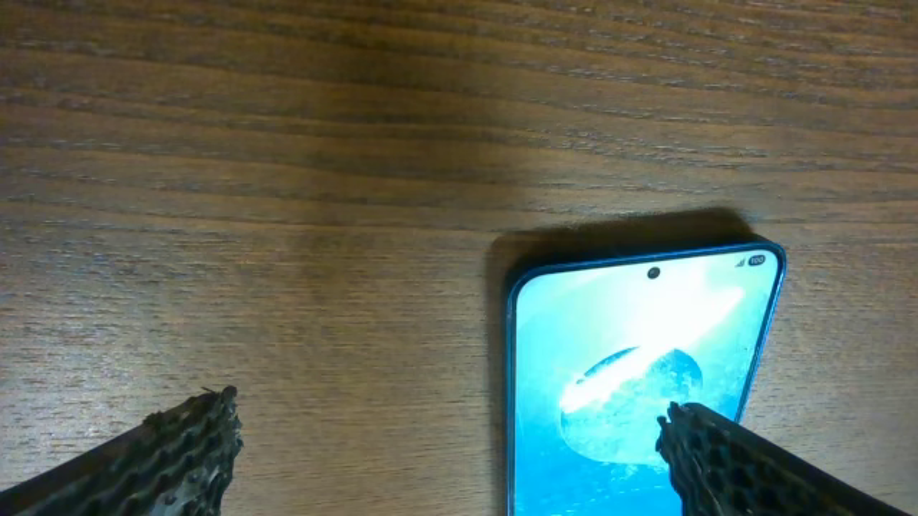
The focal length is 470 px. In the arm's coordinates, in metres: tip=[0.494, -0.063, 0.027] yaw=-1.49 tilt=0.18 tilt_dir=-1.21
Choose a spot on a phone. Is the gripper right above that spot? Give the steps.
Phone: pixel (639, 328)
Where the gripper would land: (435, 335)
Offset right in the picture ≈ 0.054 m
Offset up in the picture ≈ 0.003 m
Picture right, in the arm's axes = (cos(yaw), sin(yaw)) = (cos(-1.49), sin(-1.49)) = (0.081, -0.997)
Picture up, in the arm's axes = (-sin(yaw), cos(yaw)) = (0.997, 0.081)
Move = offset right * picture right + offset up * picture up = 0.054 * (0.081, -0.997) + 0.003 * (0.997, 0.081) = (0.007, -0.054) m
Goal = tip + move = (0.494, -0.063) + (0.007, -0.054) = (0.501, -0.117) m
Distance to move = sqrt(0.007^2 + (-0.054)^2) = 0.054 m
Lined up (within 0.02 m)? 0.054 >= 0.02, so no
